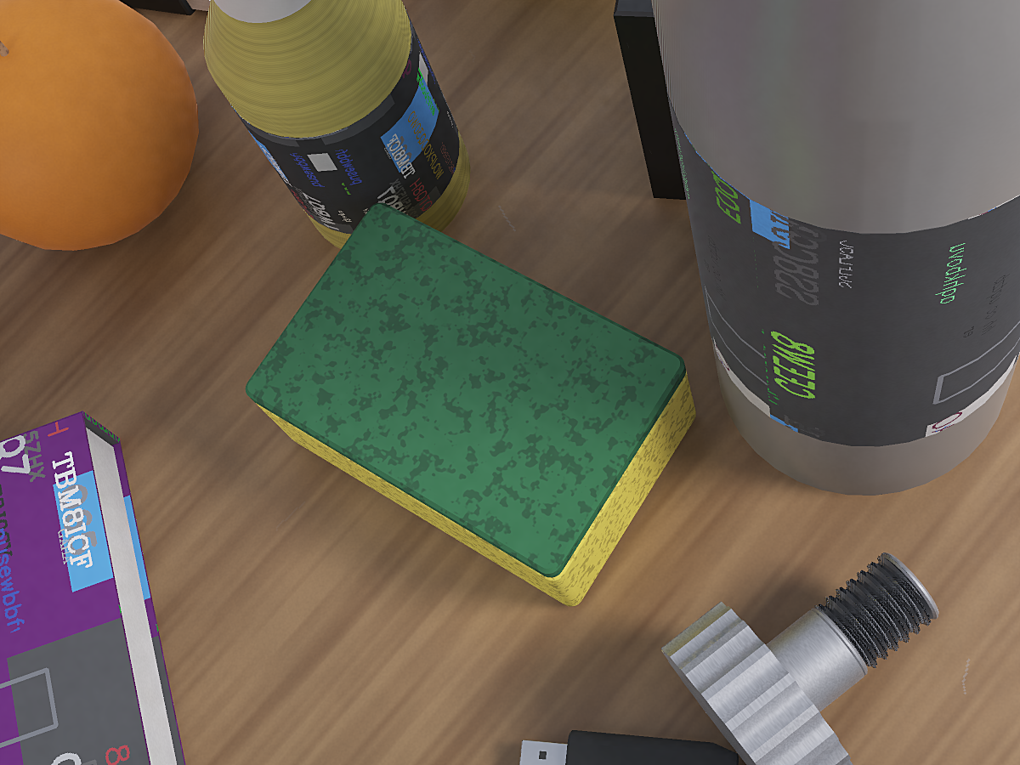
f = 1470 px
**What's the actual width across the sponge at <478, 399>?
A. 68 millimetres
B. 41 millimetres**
A.

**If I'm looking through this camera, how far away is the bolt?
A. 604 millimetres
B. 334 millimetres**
B.

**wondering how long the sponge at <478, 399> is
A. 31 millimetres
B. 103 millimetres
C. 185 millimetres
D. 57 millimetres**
B.

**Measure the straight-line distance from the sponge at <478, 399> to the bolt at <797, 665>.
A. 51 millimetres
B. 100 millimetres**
B.

